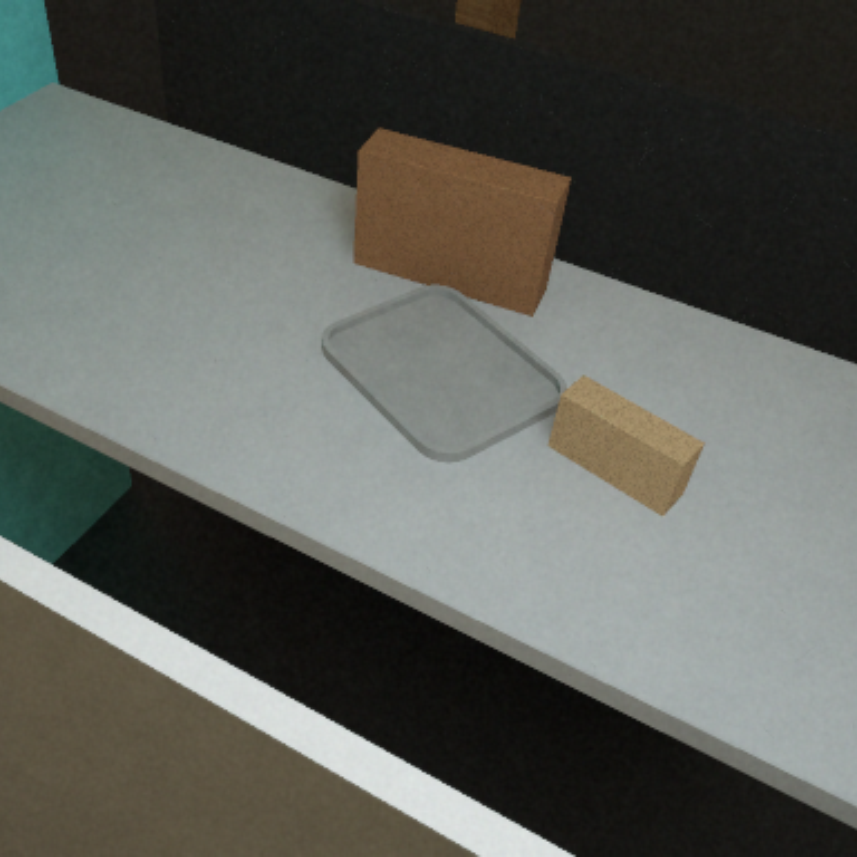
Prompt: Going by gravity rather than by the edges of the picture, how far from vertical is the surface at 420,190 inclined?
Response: 0 deg

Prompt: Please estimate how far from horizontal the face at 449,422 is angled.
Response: 0 deg

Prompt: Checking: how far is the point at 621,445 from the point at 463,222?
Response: 31 centimetres

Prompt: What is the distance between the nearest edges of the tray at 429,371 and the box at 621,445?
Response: 2 centimetres

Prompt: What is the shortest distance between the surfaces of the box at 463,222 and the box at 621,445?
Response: 17 centimetres

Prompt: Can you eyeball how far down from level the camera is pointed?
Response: 45 deg

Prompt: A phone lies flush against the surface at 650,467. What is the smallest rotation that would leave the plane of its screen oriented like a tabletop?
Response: 90 deg

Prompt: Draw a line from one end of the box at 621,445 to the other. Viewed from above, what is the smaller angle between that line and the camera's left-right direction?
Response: 39 deg

